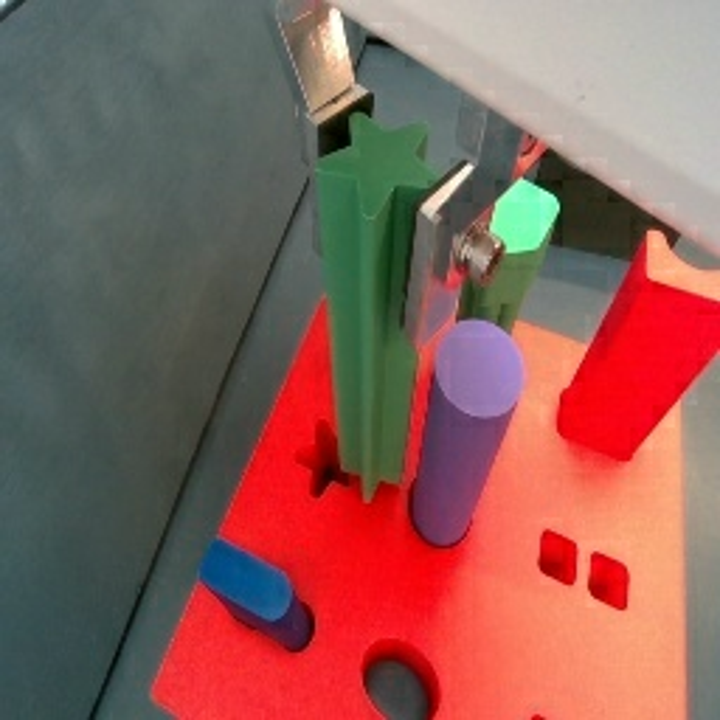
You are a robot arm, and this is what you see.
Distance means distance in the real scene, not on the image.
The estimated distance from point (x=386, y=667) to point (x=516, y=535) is 8.9 centimetres.
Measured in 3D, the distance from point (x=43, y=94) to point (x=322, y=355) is 21.7 centimetres.
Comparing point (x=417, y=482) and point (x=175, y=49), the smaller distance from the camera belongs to point (x=417, y=482).
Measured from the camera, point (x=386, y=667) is 24.0 centimetres away.
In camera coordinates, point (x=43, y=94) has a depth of 27.8 centimetres.
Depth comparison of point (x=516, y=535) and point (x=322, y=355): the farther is point (x=322, y=355).
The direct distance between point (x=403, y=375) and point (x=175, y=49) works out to 31.2 centimetres.
